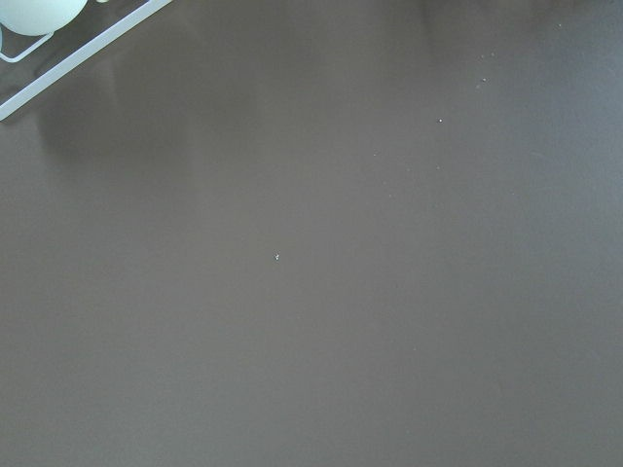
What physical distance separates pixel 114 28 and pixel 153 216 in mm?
161

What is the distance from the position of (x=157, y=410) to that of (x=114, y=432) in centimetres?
3.9

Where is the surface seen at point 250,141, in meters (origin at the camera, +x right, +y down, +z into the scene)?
(-0.050, -0.078, 0.373)

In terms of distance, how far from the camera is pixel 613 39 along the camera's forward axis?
37.0 cm

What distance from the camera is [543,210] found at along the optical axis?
0.366 m

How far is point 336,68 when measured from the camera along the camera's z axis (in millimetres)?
374

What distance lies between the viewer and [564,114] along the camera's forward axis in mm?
369

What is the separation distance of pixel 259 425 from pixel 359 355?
9.8cm

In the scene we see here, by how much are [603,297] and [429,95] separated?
21.3 centimetres

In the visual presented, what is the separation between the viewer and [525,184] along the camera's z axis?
367 millimetres

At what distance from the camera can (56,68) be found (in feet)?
1.239

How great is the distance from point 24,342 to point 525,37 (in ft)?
1.581

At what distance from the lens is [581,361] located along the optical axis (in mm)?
359

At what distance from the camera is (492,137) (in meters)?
0.370

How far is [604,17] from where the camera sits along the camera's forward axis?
0.371 metres

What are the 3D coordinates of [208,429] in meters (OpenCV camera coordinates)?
(-0.083, 0.156, 0.365)

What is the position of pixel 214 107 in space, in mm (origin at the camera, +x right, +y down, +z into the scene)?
(-80, -106, 375)

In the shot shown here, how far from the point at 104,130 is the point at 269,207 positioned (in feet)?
0.497
